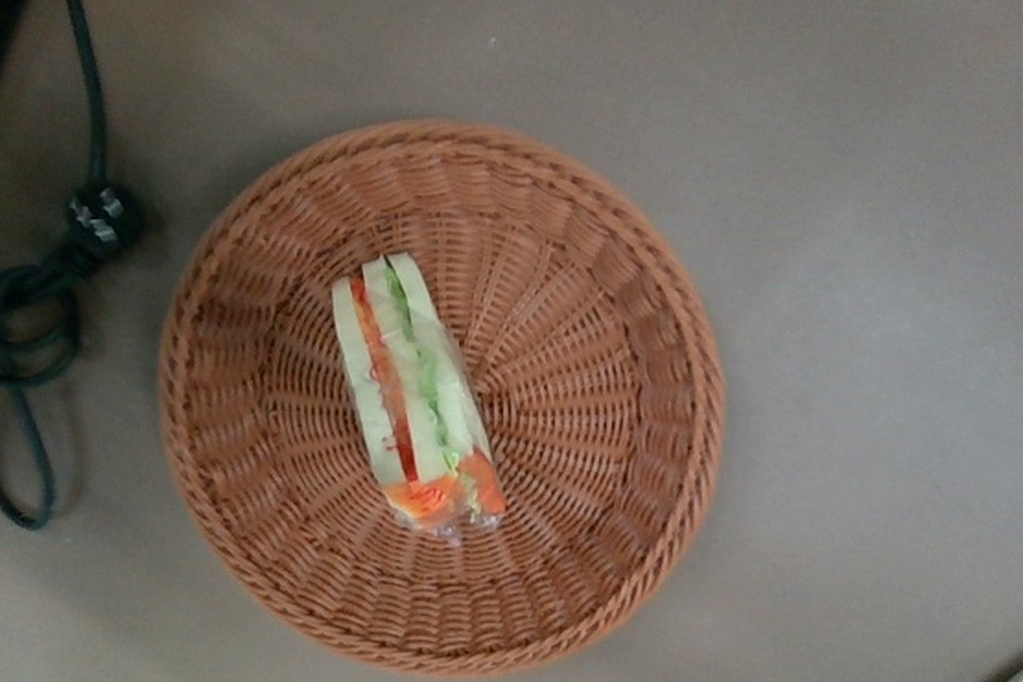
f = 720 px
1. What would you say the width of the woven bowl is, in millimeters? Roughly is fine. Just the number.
291
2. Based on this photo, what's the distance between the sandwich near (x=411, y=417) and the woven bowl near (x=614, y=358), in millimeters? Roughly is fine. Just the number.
122
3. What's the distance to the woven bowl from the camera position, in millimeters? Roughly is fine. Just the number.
397
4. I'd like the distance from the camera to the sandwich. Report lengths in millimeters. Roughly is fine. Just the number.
345
